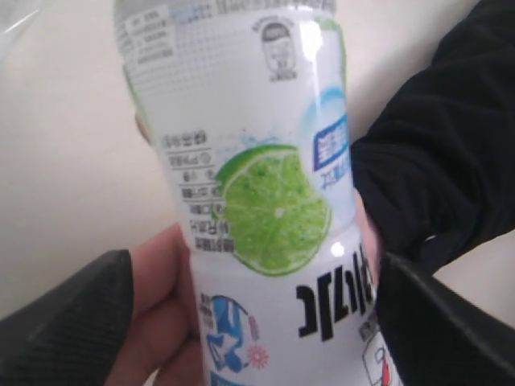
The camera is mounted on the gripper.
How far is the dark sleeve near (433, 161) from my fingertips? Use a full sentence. The distance from the fingertips to the dark sleeve near (433, 161) is 15.3 centimetres.
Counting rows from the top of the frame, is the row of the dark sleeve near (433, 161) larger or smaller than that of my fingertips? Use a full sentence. The row number is smaller for the dark sleeve near (433, 161).
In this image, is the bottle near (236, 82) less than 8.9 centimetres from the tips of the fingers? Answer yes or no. yes
